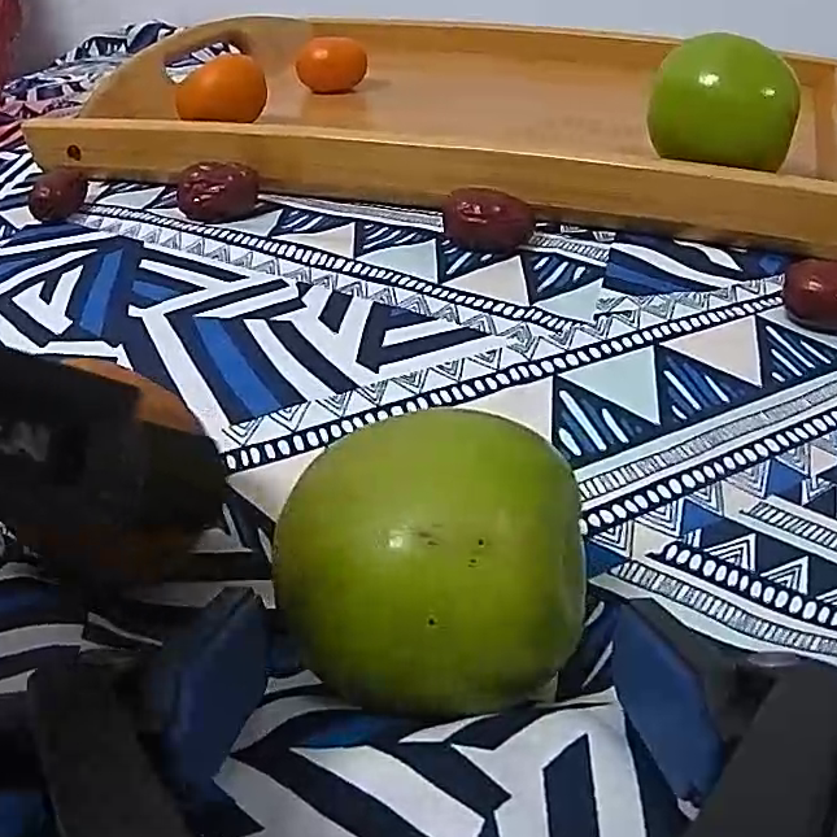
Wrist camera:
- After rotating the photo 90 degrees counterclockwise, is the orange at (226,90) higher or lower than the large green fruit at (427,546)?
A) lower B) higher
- A)
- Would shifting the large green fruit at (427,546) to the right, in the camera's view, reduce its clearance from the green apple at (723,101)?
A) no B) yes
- B)
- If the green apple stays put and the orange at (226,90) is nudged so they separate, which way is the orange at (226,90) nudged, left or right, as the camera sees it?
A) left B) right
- A)
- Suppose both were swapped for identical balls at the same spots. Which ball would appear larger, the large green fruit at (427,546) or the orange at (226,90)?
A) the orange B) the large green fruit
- B)
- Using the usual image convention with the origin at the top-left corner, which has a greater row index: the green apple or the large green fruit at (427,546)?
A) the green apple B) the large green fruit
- B)
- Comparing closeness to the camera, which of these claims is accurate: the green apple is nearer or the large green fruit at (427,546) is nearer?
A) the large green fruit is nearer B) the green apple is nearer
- A)
